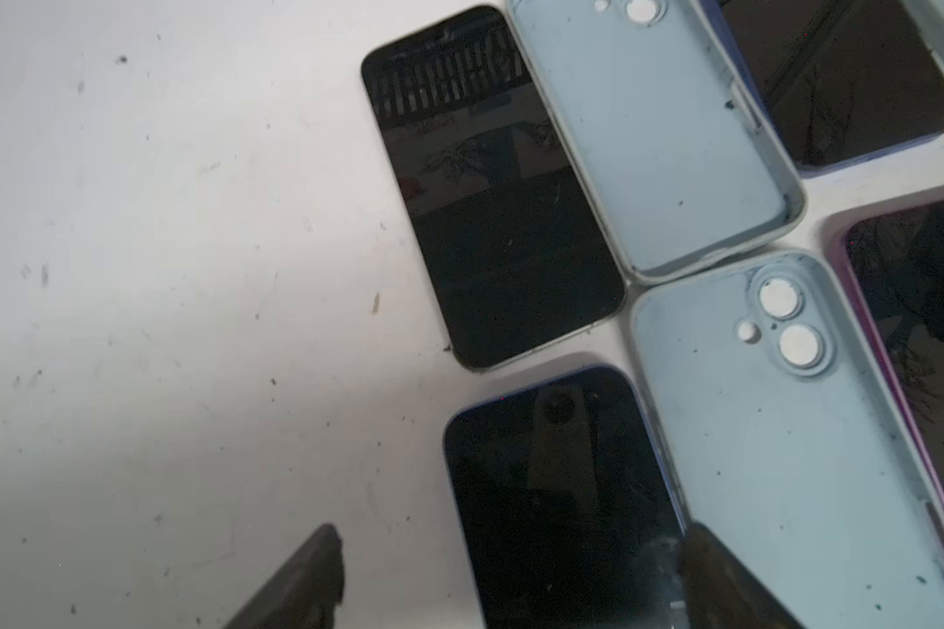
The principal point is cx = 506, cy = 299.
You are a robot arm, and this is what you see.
Find the phone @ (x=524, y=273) in the camera frame (x right, y down, z forward) and report its coordinates in mm.

(7, -8, 173)

